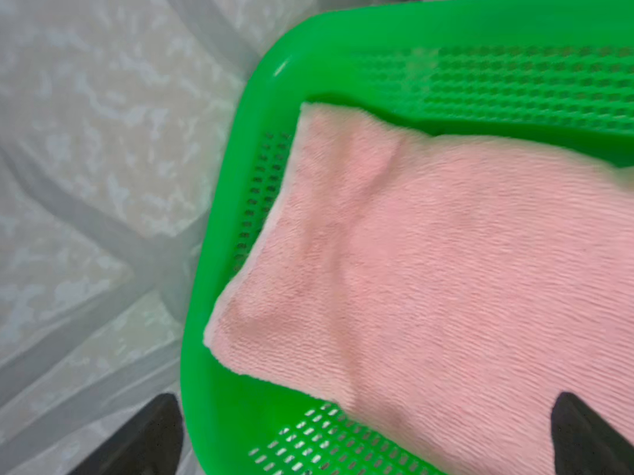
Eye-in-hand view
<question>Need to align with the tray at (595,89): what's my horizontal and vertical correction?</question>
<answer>Along its own axes, the gripper should go toward the tray at (595,89) by 112 millimetres right and 46 millimetres up.</answer>
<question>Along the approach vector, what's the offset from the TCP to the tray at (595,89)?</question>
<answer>The forward distance from the fingertips along the approach axis to the tray at (595,89) is 125 millimetres.</answer>
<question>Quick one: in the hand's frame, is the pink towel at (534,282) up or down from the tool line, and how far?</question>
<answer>The up/down move of the end effector in its own frame that lines it up with the pink towel at (534,282) is 43 millimetres down.</answer>
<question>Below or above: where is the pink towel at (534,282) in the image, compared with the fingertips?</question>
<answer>The pink towel at (534,282) appears above the fingertips in the image.</answer>
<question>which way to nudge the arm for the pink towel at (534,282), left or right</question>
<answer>The pink towel at (534,282) is positioned to the gripper's right.</answer>
